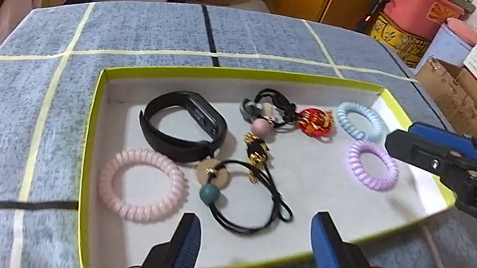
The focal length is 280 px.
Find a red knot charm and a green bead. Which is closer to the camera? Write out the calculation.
Red knot charm: pixel (316, 121), depth ≈ 23.9 cm
Green bead: pixel (209, 194), depth ≈ 17.0 cm
Compare the depths: 17.0 < 23.9
Closer to the camera: green bead
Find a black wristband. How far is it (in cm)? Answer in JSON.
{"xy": [185, 124], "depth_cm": 21.4}
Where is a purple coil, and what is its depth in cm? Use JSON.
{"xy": [372, 162], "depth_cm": 24.5}
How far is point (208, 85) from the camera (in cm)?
22.5
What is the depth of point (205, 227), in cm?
16.6
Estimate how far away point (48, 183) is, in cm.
15.0
